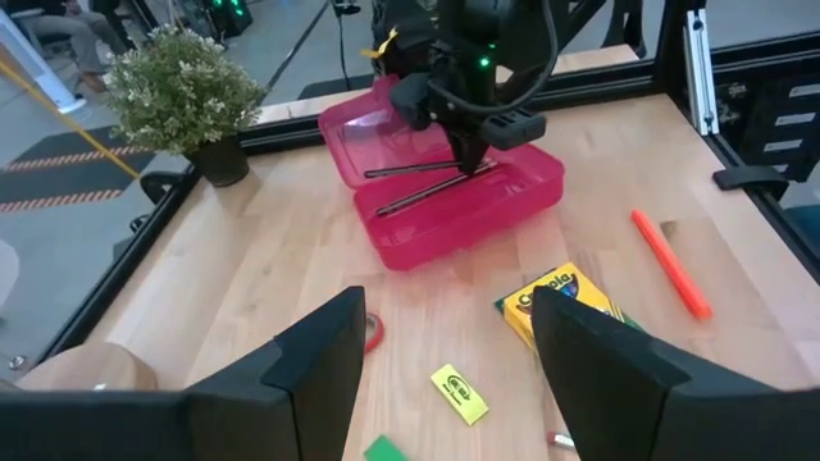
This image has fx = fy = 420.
<question>Please give the horizontal and the vertical move that line up the jaws with the erasers. (in cm) Round it. Say it as you would aloud.</question>
<answer>three centimetres to the right, seventeen centimetres down</answer>
